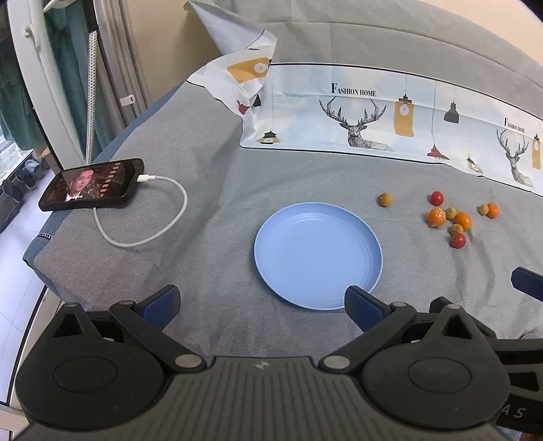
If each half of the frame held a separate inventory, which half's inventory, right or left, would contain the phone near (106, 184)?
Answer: left
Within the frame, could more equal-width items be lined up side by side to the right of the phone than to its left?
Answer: yes
